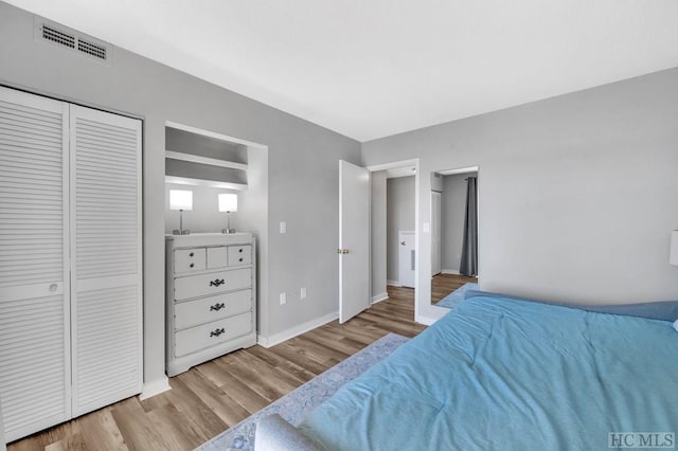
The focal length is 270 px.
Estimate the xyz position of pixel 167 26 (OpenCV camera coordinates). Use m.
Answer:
(-1.06, -1.24, 1.66)

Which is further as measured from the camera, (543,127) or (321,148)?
(321,148)

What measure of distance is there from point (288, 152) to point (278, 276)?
1.37 metres

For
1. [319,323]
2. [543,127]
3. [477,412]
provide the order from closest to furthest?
[477,412] < [543,127] < [319,323]

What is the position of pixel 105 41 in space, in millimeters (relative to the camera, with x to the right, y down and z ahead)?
(-1564, -1231, 1784)

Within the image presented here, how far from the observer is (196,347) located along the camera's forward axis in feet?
7.61

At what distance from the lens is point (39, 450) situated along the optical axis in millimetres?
1478

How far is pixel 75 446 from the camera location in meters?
1.50

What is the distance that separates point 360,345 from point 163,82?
2.91 meters

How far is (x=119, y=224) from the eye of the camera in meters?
1.85

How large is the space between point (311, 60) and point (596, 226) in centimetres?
278

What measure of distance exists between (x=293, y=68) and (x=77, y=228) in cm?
186

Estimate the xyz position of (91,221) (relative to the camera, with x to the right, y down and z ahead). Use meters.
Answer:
(-1.62, -0.02, 1.75)

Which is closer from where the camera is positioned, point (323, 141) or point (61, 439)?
point (61, 439)

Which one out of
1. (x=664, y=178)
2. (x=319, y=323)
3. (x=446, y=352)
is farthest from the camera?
(x=319, y=323)

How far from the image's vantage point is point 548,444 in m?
0.82

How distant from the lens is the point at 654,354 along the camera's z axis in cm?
138

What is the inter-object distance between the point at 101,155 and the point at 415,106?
270cm

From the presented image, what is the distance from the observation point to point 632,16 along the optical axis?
1549mm

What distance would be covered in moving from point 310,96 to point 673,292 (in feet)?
11.2

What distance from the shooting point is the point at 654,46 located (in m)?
1.82

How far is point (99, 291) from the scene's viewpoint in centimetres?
177
